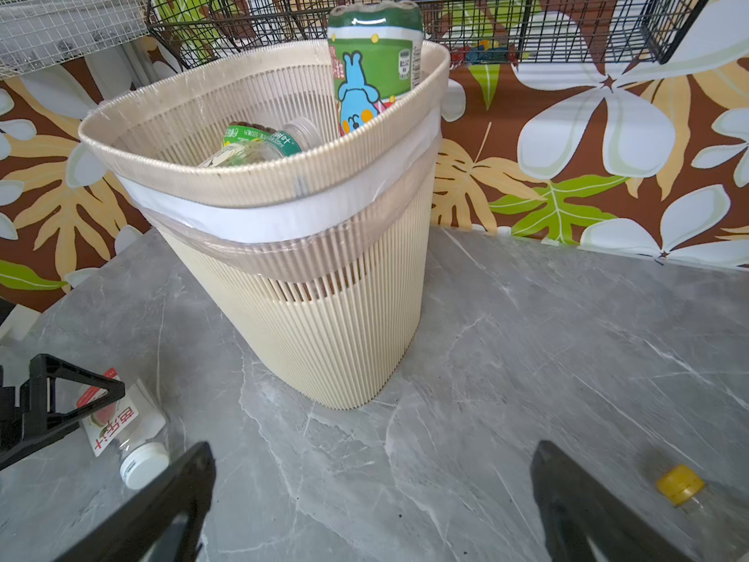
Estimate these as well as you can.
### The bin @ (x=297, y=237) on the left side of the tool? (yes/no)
Yes.

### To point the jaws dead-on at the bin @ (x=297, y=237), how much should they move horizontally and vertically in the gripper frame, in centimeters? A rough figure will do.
4 cm to the left, 3 cm up.

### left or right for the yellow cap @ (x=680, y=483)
Right.

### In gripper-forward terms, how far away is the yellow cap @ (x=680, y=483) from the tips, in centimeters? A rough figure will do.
10 cm.

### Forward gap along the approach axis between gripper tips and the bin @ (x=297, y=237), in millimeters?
108 mm.

